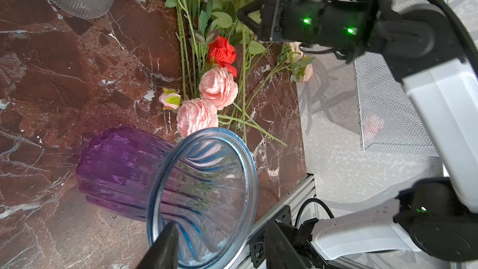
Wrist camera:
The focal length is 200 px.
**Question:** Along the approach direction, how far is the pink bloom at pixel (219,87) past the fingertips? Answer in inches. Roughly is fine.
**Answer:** ~9 inches

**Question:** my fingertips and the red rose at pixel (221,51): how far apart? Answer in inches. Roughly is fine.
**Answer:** ~13 inches

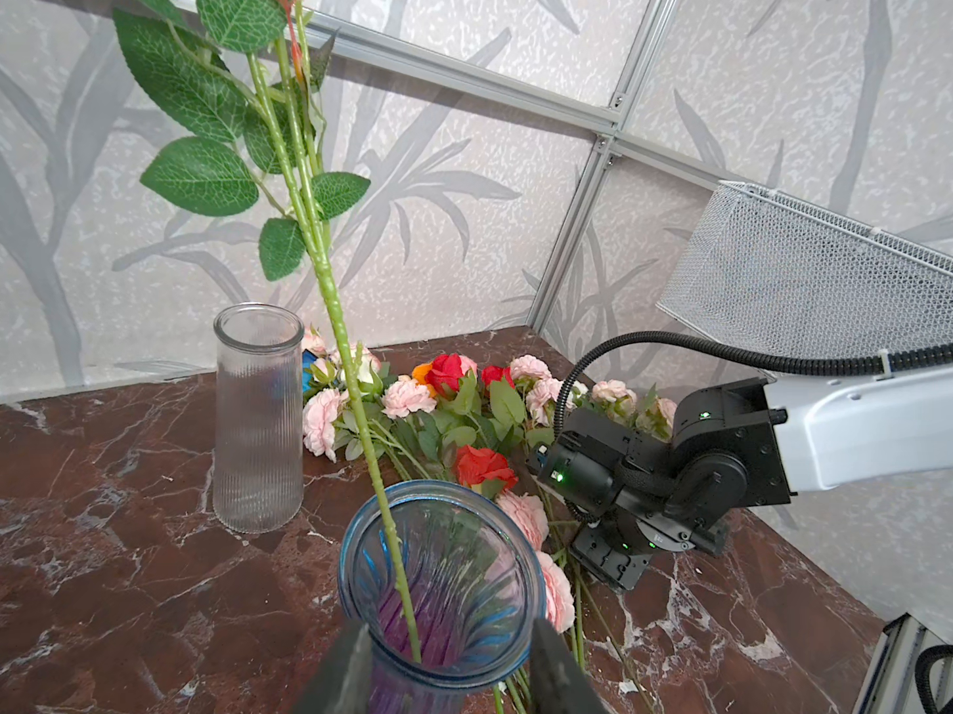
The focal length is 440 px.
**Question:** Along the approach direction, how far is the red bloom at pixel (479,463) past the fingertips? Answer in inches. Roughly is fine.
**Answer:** ~14 inches

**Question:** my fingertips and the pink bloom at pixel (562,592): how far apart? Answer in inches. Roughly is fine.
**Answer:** ~13 inches

